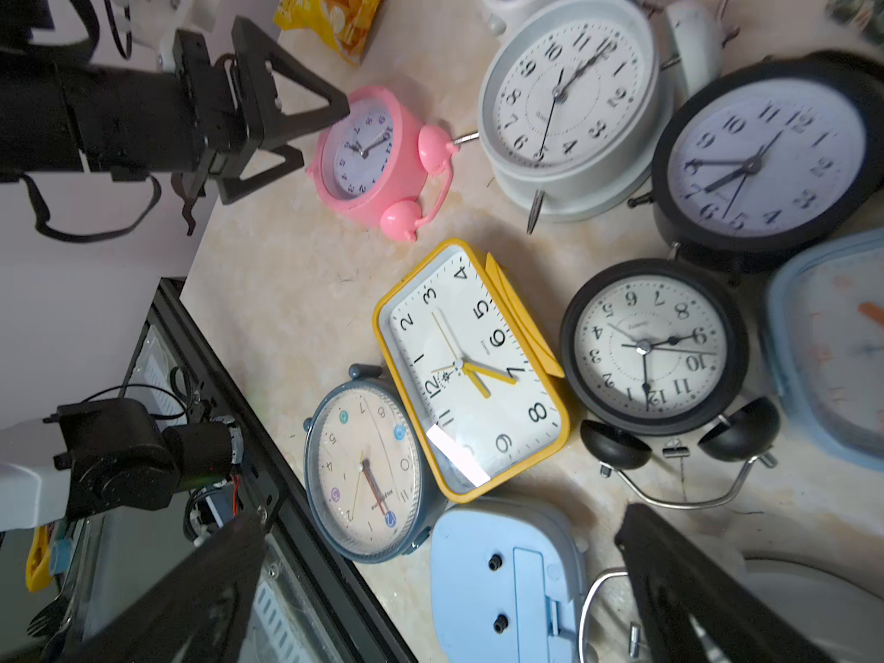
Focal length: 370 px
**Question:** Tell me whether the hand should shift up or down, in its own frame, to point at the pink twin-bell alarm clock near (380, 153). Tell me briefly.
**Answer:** It's up.

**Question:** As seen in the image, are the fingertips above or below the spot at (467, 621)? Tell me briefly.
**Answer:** The fingertips appear above the spot at (467, 621) in the image.

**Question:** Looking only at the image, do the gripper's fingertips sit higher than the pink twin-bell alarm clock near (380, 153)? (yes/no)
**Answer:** No.

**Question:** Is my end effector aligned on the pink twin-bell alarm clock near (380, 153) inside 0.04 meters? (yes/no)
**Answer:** no

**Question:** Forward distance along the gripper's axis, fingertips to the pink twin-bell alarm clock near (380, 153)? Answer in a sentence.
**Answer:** Along the gripper's pointing direction, the pink twin-bell alarm clock near (380, 153) lies ahead of the fingertips by 278 millimeters.

